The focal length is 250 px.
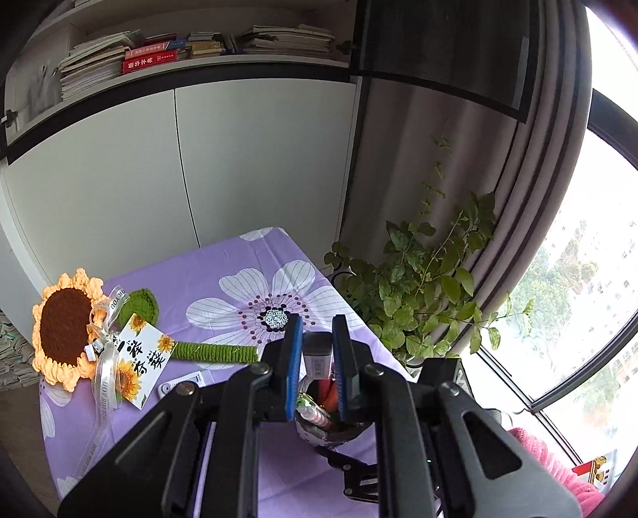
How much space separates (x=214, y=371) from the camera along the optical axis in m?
0.270

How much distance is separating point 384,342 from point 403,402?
1.793ft

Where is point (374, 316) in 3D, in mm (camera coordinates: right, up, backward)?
(148, -154, -643)

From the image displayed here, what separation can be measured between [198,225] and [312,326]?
0.471 meters

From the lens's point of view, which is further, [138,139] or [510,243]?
[510,243]

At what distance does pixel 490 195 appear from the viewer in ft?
1.613

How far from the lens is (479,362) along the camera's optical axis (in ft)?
2.992

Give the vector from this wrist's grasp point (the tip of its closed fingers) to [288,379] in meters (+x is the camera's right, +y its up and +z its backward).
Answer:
(-0.010, -0.005, 0.056)

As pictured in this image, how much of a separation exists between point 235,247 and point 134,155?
33.9 cm

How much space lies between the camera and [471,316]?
1.809 ft

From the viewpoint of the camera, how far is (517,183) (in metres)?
0.415

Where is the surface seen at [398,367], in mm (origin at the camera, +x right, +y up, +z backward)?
(105, -145, -295)

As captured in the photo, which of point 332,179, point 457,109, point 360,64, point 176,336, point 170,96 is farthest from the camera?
point 332,179

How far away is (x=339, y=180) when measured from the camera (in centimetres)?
82.2

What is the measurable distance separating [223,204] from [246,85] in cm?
32.9

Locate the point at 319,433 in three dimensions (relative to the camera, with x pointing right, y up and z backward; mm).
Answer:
(-1, -133, -154)

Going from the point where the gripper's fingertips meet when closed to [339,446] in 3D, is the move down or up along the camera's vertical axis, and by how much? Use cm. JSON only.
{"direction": "down", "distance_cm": 17.4}

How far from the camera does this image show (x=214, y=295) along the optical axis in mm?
362

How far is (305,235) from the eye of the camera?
2.944 ft

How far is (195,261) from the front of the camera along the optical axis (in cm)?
41.2

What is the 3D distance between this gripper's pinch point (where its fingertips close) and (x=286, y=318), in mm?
228

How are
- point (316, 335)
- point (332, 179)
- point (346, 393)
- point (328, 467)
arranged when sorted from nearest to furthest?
point (346, 393)
point (316, 335)
point (328, 467)
point (332, 179)

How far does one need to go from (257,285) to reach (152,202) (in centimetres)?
38.3

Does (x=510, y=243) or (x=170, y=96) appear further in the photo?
(x=510, y=243)

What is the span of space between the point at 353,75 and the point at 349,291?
65.6cm

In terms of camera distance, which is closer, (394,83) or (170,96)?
(170,96)

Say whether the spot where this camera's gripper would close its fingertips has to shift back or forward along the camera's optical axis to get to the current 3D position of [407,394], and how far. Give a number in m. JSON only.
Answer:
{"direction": "back", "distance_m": 0.069}
